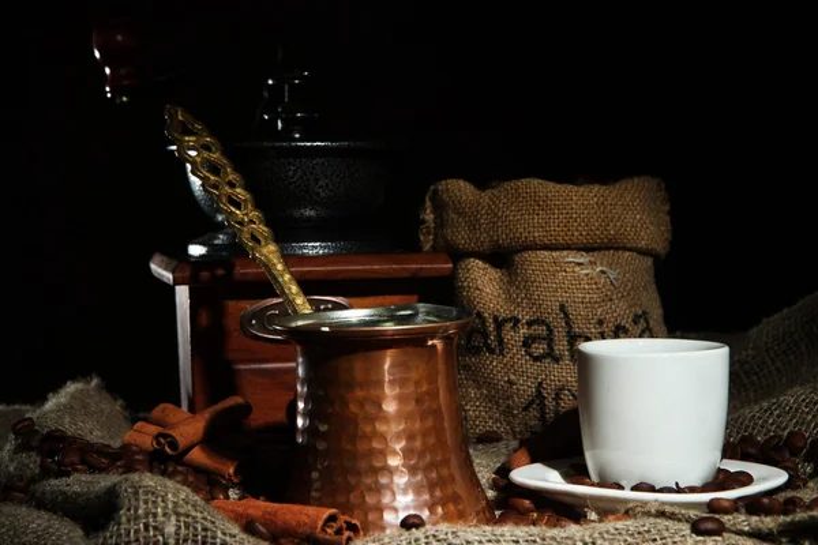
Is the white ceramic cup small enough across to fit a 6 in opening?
yes

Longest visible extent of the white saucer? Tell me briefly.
Measured along its longest side, the white saucer is about 4.5 in.

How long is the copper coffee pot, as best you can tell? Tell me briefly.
The estimated length of the copper coffee pot is 8.2 in.

